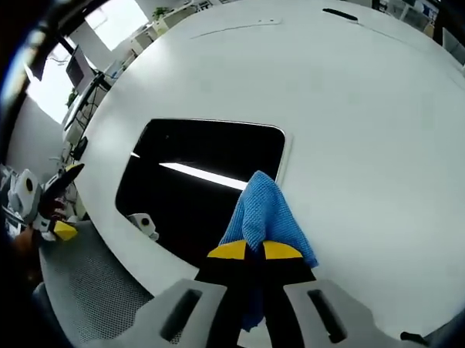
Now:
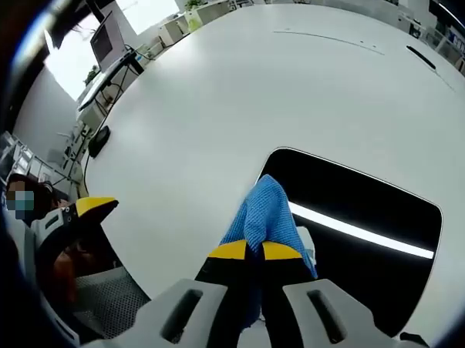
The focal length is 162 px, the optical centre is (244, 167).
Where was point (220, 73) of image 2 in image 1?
[143, 82]
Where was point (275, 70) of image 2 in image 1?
[170, 69]
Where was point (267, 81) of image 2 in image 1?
[162, 79]
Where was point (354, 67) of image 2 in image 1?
[231, 43]
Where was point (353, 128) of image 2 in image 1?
[196, 89]
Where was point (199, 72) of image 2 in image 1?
[134, 84]
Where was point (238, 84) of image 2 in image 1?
[148, 87]
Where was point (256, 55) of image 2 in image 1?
[166, 61]
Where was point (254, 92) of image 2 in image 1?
[152, 89]
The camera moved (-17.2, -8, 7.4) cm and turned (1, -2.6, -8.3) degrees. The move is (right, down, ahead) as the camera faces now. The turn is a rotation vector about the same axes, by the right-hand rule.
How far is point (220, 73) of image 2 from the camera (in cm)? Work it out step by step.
Match in image 1: (143, 82)
Lens distortion: too large to triangulate
Estimated depth ≈ 26.2 cm
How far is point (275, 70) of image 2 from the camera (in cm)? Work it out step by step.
Match in image 1: (170, 69)
Lens distortion: too large to triangulate
Estimated depth ≈ 22.7 cm
